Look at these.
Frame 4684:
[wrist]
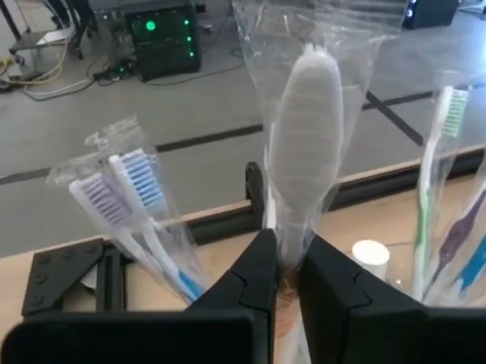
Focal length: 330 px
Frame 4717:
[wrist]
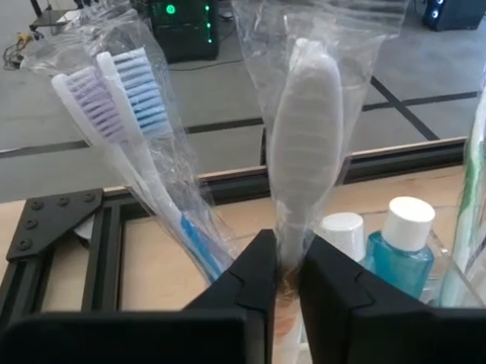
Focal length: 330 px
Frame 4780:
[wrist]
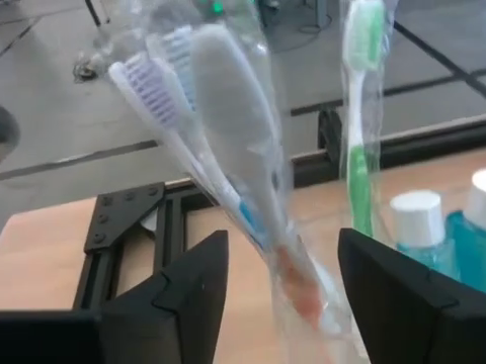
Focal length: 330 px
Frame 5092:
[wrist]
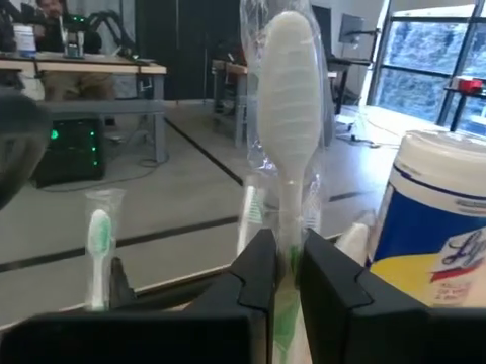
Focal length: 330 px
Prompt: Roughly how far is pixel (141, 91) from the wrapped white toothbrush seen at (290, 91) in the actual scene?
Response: 3.33m

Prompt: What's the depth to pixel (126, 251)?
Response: 1.94m

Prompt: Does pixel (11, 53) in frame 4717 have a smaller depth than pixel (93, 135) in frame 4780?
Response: no

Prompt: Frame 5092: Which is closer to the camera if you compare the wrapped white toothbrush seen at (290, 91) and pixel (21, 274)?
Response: the wrapped white toothbrush seen at (290, 91)

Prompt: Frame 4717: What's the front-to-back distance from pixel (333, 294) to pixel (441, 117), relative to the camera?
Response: 1.97m

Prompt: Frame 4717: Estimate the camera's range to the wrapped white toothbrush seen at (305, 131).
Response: 0.08m

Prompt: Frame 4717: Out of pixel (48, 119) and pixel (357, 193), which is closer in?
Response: pixel (357, 193)

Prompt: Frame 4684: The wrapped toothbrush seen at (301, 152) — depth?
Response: 0.08m

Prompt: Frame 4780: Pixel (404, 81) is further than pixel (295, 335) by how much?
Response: 1.84m

